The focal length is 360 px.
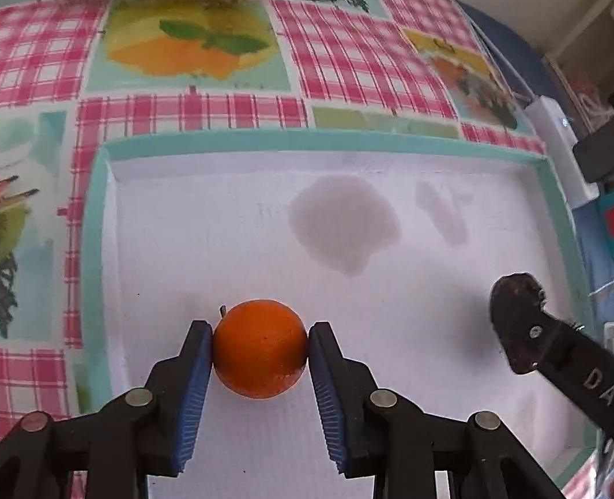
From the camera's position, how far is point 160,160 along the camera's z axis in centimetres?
13.7

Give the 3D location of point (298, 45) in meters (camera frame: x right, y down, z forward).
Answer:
(-0.002, -0.135, 0.207)

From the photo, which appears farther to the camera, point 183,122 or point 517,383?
point 517,383

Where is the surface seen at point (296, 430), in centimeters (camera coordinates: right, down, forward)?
(-0.2, 7.7, 13.8)

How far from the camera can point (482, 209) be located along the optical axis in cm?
21.7

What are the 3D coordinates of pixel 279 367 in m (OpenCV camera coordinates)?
(-0.008, 0.038, 0.109)

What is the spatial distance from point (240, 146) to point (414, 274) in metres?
0.109

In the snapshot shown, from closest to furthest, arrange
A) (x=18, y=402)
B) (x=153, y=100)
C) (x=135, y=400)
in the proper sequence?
1. (x=135, y=400)
2. (x=18, y=402)
3. (x=153, y=100)

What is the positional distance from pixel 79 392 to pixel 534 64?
615 millimetres

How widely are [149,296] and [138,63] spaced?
0.132 meters

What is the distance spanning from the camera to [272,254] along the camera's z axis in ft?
0.517

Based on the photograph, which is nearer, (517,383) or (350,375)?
(350,375)

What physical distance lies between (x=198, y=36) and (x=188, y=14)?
2.8 centimetres

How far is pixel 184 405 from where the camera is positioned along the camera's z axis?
0.231ft

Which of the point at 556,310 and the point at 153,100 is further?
the point at 556,310

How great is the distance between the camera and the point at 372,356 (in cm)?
16.0

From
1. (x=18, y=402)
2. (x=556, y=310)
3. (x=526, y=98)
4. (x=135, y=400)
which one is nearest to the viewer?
(x=135, y=400)

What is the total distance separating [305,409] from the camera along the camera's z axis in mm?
142

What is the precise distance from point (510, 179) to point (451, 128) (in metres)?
0.065

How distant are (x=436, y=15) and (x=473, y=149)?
231 millimetres

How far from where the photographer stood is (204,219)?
0.151 meters

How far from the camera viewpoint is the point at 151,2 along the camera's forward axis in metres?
0.185

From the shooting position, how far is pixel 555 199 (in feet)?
0.728
